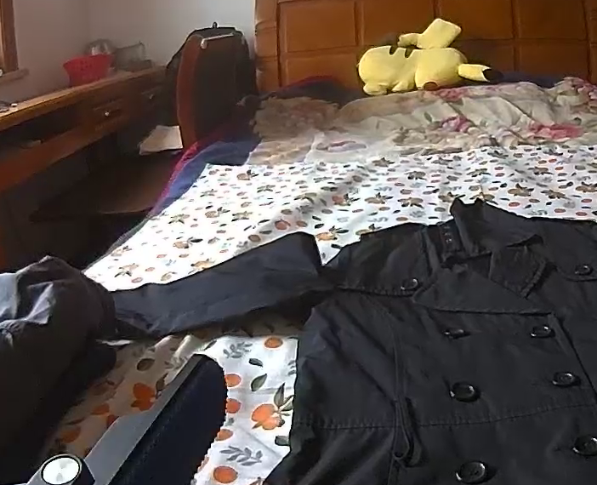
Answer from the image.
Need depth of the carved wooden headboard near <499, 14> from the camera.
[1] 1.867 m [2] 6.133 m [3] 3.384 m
1

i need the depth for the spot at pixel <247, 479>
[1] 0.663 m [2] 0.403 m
2

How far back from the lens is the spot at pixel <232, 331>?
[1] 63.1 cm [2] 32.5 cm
1

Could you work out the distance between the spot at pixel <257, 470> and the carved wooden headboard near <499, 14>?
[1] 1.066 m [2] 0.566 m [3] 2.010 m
3

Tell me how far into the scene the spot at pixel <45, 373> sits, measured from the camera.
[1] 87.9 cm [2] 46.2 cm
2

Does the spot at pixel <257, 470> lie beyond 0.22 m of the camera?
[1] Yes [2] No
1

